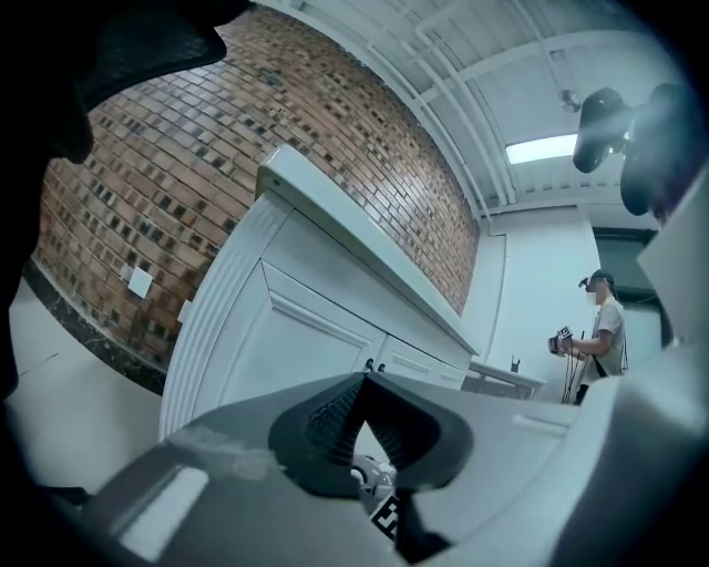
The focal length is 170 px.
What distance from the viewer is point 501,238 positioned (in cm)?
172.1

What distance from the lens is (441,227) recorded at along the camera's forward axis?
131.6cm

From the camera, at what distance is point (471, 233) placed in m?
1.759

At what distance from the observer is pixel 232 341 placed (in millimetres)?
189

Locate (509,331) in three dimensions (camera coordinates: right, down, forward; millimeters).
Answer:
(1445, 445, 1260)

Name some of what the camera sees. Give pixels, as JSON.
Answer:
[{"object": "person", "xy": [598, 331]}]

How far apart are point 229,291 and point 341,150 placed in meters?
0.930

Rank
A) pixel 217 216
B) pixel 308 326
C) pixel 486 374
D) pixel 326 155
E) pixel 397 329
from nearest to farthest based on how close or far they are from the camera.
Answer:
1. pixel 308 326
2. pixel 397 329
3. pixel 217 216
4. pixel 326 155
5. pixel 486 374

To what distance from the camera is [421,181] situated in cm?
113.9

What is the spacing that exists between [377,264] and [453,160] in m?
2.091

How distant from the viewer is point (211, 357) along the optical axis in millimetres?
171

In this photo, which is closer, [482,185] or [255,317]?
[255,317]

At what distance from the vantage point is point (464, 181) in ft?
5.438

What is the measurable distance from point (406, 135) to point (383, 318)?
146.3 cm

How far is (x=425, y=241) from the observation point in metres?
1.187

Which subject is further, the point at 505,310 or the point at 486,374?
the point at 505,310

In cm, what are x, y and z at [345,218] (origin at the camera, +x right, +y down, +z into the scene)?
(-1.9, -9.6, 22.9)

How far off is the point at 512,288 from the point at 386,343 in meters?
1.896
